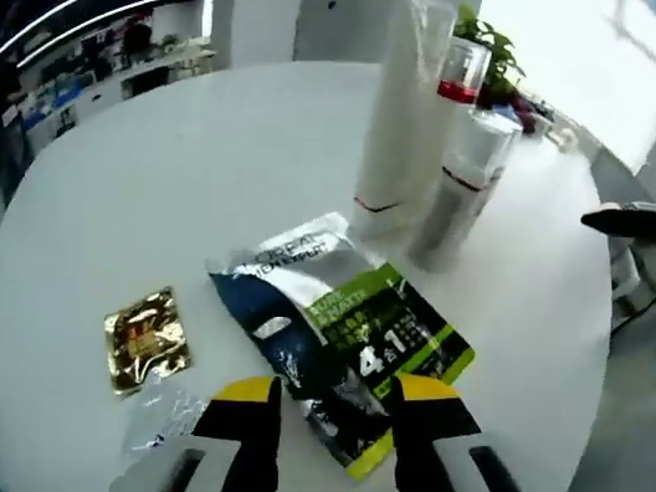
How much distance separates the camera from point (375, 85)? Report lengths in cm. Answer: In this image, the depth of point (375, 85) is roughly 62.7 cm.
What's the distance to point (302, 167) from the camera position? Report lengths in cm. Answer: The range from the camera to point (302, 167) is 27.2 cm.
Tell me how far it is between point (301, 108) and point (302, 167). Report lengths in cm. Answer: The Euclidean distance from point (301, 108) to point (302, 167) measures 20.7 cm.
Give me the direct distance from point (246, 91) to point (190, 109). Report lengths in cm. Answer: In the real scene, point (246, 91) and point (190, 109) are separated by 13.9 cm, point to point.
If you stretched a string from point (365, 54) straight to point (322, 137), how long would it be? Report lengths in cm. Answer: As the crow flies, point (365, 54) to point (322, 137) is 263.4 cm.
